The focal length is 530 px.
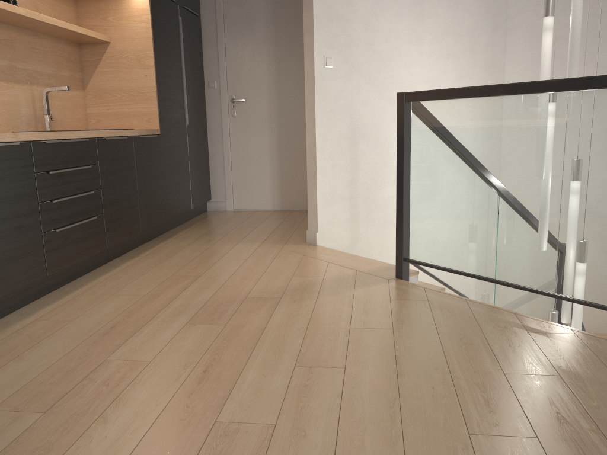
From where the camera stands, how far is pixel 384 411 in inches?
61.9

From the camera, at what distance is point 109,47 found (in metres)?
4.06

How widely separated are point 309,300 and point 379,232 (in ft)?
5.50

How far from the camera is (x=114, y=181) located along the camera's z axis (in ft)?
11.2

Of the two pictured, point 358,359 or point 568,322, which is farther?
point 568,322

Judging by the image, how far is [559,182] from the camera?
2.15m

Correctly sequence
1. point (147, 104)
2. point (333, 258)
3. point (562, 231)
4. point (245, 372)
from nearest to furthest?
1. point (245, 372)
2. point (562, 231)
3. point (333, 258)
4. point (147, 104)

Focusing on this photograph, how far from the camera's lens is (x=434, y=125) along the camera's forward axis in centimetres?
260

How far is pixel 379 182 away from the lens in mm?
4056

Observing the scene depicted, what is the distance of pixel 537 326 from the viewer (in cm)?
219

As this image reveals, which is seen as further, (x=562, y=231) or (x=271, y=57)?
(x=271, y=57)

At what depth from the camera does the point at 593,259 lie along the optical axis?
208 cm

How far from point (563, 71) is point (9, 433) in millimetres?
5020

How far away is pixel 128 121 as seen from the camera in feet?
13.6

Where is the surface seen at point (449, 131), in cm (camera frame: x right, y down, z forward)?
(70, -47, 254)

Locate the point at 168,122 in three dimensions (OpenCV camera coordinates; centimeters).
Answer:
(-111, -86, 430)

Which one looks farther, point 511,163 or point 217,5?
point 217,5

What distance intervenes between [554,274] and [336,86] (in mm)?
2047

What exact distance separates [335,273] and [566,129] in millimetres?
1445

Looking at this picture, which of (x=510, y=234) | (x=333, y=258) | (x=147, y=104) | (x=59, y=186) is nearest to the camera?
(x=510, y=234)

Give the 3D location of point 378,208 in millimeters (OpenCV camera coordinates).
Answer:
(583, -145, 4089)

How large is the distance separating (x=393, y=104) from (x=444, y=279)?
1.54 metres

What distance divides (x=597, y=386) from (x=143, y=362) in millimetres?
1558
